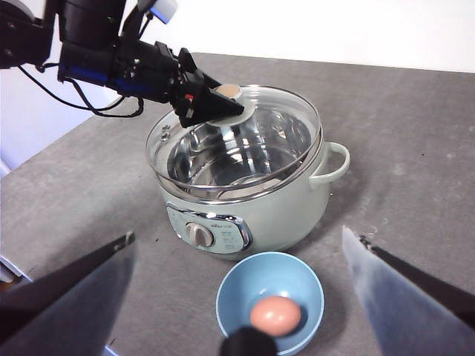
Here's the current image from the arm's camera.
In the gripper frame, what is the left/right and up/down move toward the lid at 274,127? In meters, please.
To line the gripper up with the lid at 274,127 in its own frame, it should move 0.049 m right and 0.044 m down.
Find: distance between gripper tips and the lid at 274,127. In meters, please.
I estimate 0.406 m.
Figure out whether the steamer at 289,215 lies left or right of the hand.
Right for the steamer at 289,215.
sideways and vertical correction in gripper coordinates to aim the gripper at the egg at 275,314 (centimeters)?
To line the gripper up with the egg at 275,314 in its own frame, it should move 3.6 cm right and 20.6 cm down.
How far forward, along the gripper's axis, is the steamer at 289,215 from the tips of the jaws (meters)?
Looks like 0.251 m.
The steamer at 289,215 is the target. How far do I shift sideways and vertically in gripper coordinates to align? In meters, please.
It's 0.057 m right and 0.121 m down in the gripper's frame.
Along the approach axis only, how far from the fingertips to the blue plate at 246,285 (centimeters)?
Approximately 22.4 cm.
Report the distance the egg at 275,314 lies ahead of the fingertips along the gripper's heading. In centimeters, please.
17.7 cm ahead.
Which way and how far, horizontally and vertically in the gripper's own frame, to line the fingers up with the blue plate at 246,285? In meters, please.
Go 0.003 m right and 0.205 m down.
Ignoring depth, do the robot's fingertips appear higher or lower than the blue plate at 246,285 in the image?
The robot's fingertips are higher in the image.
